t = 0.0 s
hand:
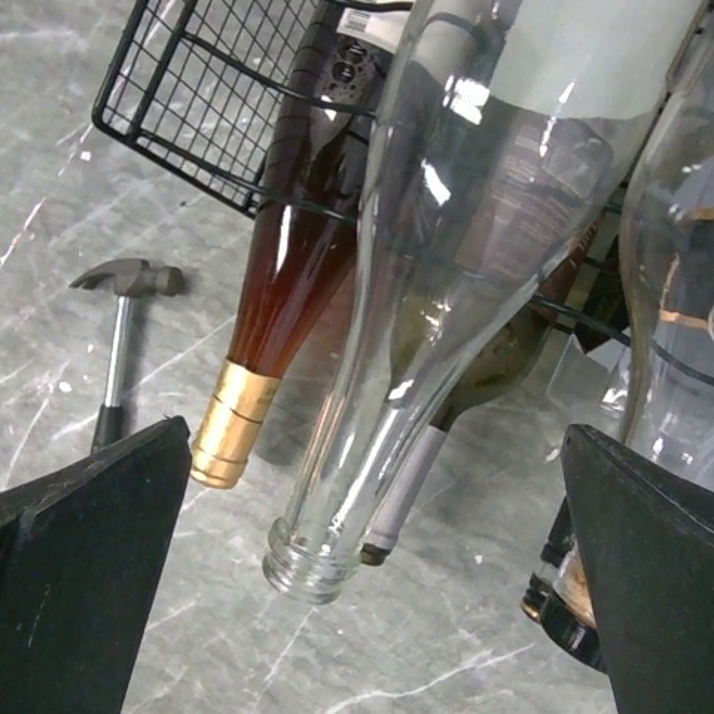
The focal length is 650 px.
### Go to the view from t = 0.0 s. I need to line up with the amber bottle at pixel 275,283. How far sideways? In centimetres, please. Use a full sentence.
For the fingers to line up with the amber bottle at pixel 275,283, the hand should shift 5.2cm to the left.

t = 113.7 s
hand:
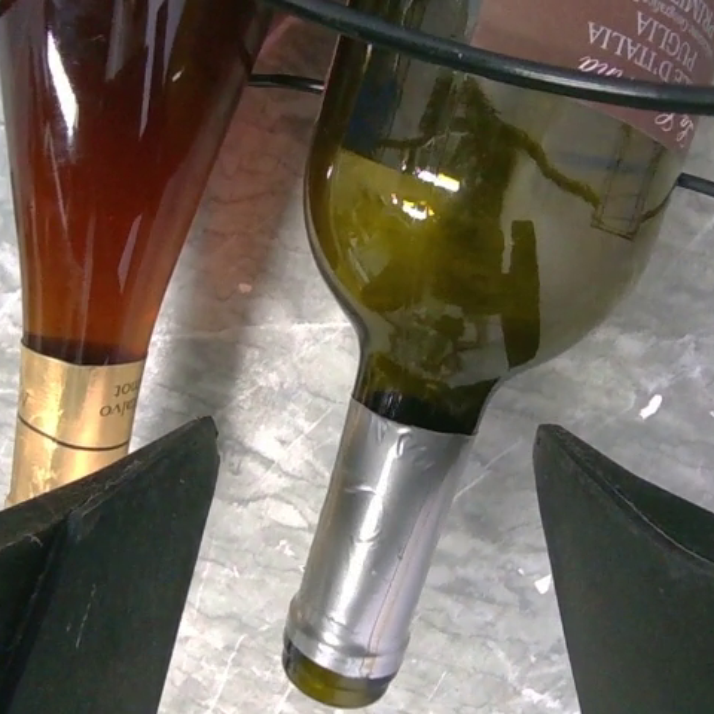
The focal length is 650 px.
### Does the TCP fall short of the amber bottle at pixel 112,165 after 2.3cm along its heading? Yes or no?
yes

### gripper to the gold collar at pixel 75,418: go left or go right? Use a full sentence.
Relative to the gripper, the gold collar at pixel 75,418 is on the left.

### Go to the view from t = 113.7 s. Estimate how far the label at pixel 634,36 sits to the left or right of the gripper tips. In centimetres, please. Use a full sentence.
To line the gripper up with the label at pixel 634,36, it needs to move 4.3cm to the right.

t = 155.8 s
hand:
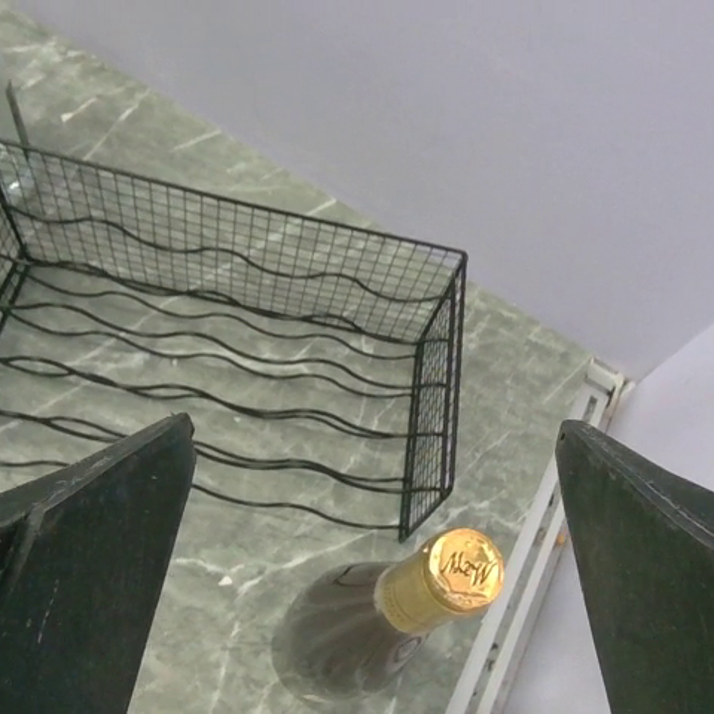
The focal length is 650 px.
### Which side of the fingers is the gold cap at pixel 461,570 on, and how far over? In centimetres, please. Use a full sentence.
In the left-right direction, the gold cap at pixel 461,570 is displaced from the claw by 2.8cm to the right.

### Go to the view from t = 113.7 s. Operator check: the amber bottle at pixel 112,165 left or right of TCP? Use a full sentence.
To center on the amber bottle at pixel 112,165, the arm must translate left.

